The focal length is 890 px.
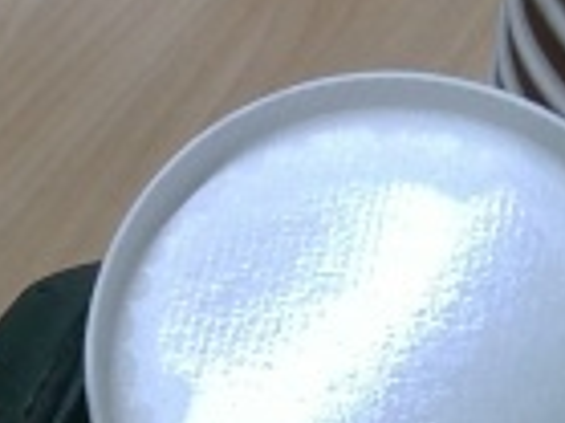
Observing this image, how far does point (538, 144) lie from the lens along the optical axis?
87mm

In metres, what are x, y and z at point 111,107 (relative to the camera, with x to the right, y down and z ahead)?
(-0.061, -0.037, 0.322)

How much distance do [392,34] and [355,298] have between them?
260mm

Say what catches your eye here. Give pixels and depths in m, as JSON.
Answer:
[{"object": "upside-down white paper cup", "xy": [400, 396], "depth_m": 0.075}]

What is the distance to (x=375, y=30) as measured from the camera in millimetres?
329

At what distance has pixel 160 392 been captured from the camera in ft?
0.251

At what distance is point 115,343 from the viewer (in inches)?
3.11

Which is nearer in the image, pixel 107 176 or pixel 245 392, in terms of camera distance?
pixel 245 392

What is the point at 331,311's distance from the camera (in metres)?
0.080

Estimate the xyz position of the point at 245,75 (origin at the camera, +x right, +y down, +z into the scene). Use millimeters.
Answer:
(-13, -49, 324)

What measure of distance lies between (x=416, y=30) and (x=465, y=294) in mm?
260

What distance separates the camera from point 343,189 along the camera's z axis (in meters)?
0.086

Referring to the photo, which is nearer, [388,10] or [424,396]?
[424,396]

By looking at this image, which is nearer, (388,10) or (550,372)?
(550,372)

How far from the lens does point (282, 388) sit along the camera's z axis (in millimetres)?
76

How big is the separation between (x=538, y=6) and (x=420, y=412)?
0.094m

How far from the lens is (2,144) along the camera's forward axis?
1.046ft
